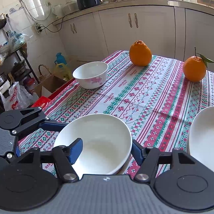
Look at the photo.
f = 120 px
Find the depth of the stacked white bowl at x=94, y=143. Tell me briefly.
I'd estimate 17.0 cm.
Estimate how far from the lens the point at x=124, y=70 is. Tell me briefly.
Roughly 40.4 cm from the viewpoint.
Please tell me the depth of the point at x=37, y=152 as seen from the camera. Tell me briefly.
Approximately 7.8 cm.
